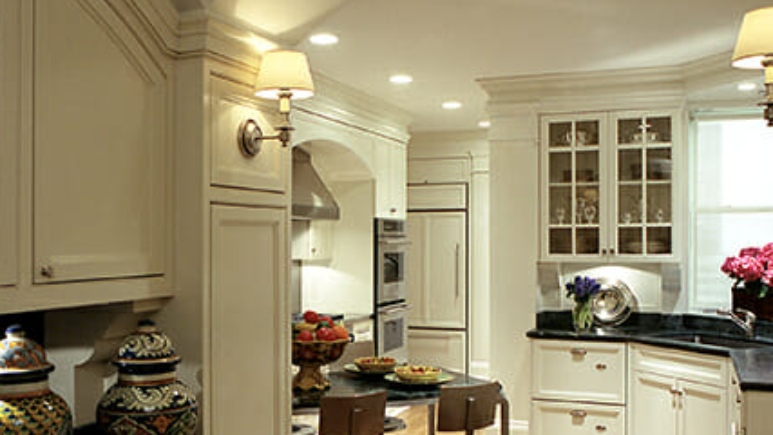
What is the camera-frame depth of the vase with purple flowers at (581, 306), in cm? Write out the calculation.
Opposite edges: (585, 275), (574, 330)
Actual size parallel to the image plane ≈ 36.2 cm
Size in pixels = √((585 - 574)² + (330 - 275)²) = 56 px
Focal length ≈ 840 px
Depth = focal length × actual size / size in pixels = 840 × 36.2 / 56 = 543.0 cm
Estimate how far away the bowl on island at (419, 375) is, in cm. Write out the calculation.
Opposite edges: (393, 373), (445, 376)
Actual size parallel to the image plane ≈ 22.1 cm
Size in pixels = √((445 - 393)² + (376 - 373)²) = 52 px
Depth = focal length × actual size / size in pixels = 840 × 22.1 / 52 = 357.0 cm
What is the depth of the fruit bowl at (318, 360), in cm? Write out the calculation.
Opposite edges: (292, 343), (348, 343)
Actual size parallel to the image plane ≈ 23.0 cm
Size in pixels = 348 - 292 = 56 px
Depth = focal length × actual size / size in pixels = 840 × 23.0 / 56 = 345.0 cm
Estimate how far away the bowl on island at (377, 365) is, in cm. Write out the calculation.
Opposite edges: (353, 364), (396, 365)
Actual size parallel to the image plane ≈ 19.0 cm
Size in pixels = √((396 - 353)² + (365 - 364)²) = 43 px
Depth = focal length × actual size / size in pixels = 840 × 19.0 / 43 = 371.2 cm
